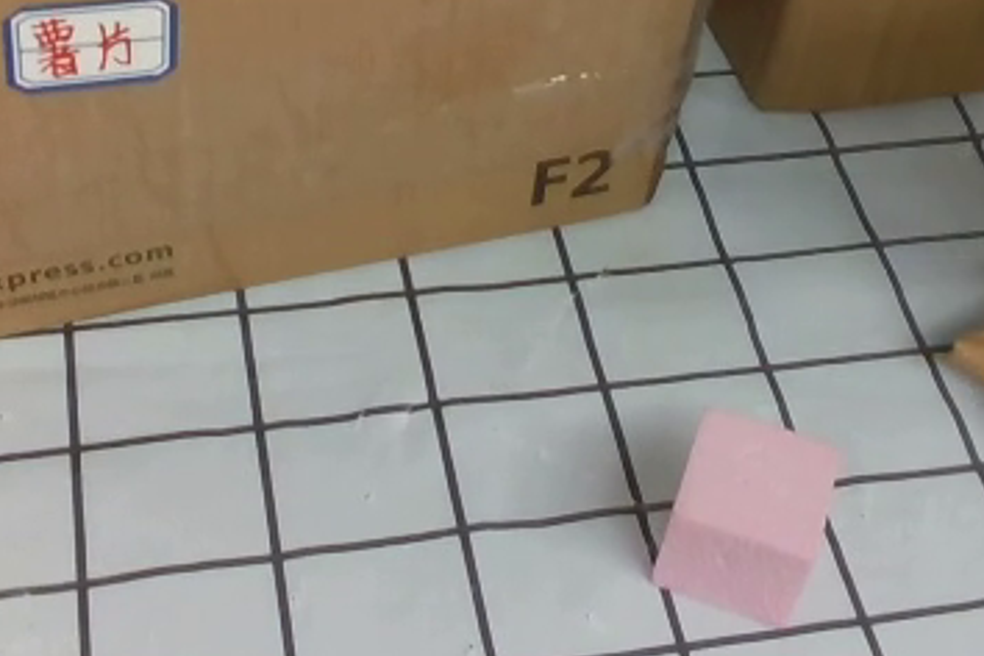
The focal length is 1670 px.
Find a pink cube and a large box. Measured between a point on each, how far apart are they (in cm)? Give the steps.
Pink cube: pixel (754, 496), depth ≈ 40.0 cm
Large box: pixel (379, 56), depth ≈ 41.4 cm
Offset across the image ≈ 14.0 cm
Depth offset = 41.4 − 40.0 = 1.4 cm
Distance = √(offset across the image² + depth offset²) = √(14.0² + 1.4²) = 14.1 cm
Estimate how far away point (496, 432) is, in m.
0.448
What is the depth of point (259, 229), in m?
0.453
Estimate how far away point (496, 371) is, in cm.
46.1
